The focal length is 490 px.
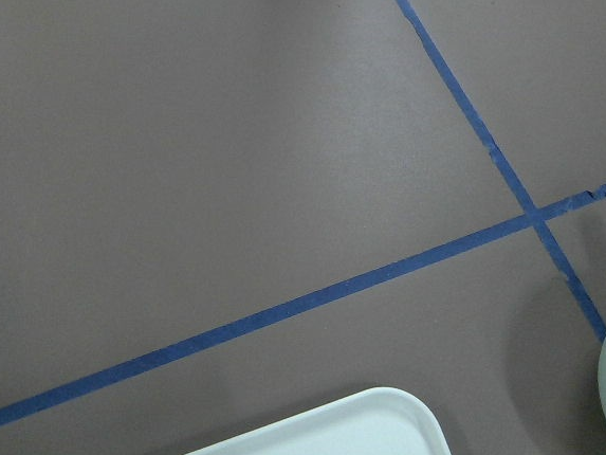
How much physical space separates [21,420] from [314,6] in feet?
1.179

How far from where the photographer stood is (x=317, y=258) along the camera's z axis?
0.325 meters

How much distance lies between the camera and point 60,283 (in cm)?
31.7

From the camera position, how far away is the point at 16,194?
1.111 feet

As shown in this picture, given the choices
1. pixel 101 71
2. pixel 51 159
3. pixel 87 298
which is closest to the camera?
pixel 87 298

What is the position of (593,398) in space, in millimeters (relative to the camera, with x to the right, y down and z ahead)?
(177, 104, 295)

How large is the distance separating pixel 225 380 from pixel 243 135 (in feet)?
0.556

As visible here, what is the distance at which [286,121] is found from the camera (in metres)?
0.363

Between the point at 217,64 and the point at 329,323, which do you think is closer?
the point at 329,323

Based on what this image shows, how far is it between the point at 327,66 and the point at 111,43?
0.170 m

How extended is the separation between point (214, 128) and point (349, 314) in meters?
0.166

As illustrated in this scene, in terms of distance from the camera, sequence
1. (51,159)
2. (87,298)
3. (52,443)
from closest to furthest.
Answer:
(52,443) < (87,298) < (51,159)

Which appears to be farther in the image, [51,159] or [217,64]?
[217,64]

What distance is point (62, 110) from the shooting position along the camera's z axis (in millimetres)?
363

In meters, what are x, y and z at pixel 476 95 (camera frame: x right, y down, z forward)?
(0.133, -0.101, 0.374)

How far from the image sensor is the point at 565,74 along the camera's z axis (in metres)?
0.383

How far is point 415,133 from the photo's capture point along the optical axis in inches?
14.22

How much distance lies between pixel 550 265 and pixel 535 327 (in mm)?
45

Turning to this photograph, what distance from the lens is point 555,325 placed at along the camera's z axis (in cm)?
31.2

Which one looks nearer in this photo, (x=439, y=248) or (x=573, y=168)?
(x=439, y=248)

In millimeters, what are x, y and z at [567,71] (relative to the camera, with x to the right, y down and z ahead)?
(210, -124, 384)

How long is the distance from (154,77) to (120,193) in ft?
0.320

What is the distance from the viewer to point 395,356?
30.3 cm
